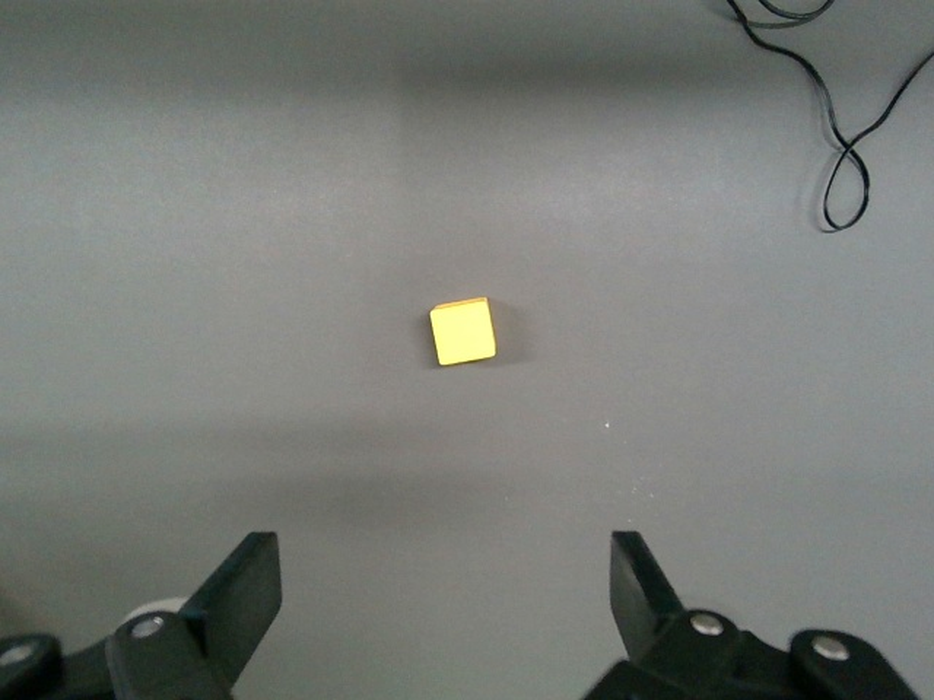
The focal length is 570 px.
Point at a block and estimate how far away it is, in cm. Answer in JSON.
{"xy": [461, 324], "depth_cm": 49.5}
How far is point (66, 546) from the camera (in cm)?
60.2
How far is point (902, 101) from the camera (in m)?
0.495
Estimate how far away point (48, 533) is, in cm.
60.1
